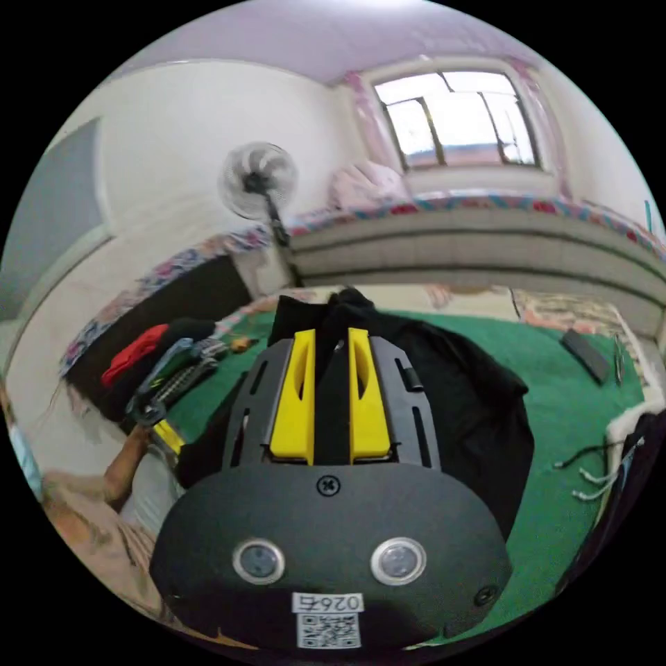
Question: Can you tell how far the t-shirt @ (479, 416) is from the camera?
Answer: The distance from the camera to the t-shirt @ (479, 416) is 12.6 inches.

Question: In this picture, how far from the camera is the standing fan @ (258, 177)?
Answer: Judging by eye, the standing fan @ (258, 177) is 39.4 inches from the camera.

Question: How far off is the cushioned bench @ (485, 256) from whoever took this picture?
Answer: The range from the camera to the cushioned bench @ (485, 256) is 39.6 inches.

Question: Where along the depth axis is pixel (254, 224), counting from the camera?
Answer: The distance between the lens and pixel (254, 224) is 63.3 inches.

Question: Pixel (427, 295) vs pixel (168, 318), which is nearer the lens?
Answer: Between pixel (168, 318) and pixel (427, 295), the nearer to the camera turns out to be pixel (427, 295).

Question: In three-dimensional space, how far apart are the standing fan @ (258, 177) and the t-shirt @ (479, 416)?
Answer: A string stretched from the standing fan @ (258, 177) to the t-shirt @ (479, 416) would measure 64.1 inches.

